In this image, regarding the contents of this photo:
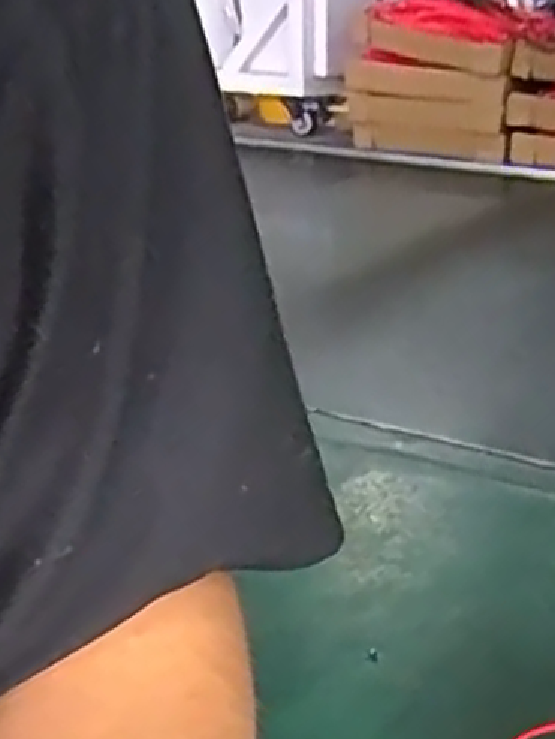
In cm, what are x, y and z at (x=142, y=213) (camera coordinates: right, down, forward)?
(-2.8, -3.2, 23.0)

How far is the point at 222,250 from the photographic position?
25.2 centimetres

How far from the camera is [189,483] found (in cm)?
26.3

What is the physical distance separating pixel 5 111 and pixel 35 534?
0.331ft

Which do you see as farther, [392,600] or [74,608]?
[392,600]

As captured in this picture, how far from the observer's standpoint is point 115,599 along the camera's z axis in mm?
270

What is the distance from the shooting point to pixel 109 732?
0.25 m

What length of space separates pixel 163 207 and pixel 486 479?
13.35 inches

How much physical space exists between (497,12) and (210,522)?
133.3cm

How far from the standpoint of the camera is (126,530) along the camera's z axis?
0.852 feet

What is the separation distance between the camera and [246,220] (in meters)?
0.26

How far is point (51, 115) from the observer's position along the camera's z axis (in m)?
0.20

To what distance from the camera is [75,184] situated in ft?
0.68

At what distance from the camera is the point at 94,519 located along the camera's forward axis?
0.833ft

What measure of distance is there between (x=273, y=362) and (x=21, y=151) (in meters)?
0.10

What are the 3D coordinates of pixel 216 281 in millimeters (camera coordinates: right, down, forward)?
(-14, -20, 254)

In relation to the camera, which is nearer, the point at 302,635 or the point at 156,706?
the point at 156,706

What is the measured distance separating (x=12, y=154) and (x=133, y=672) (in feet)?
0.44

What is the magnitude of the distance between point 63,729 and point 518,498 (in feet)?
1.03

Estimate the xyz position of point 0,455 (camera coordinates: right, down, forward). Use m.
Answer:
(-0.059, 0.020, 0.230)
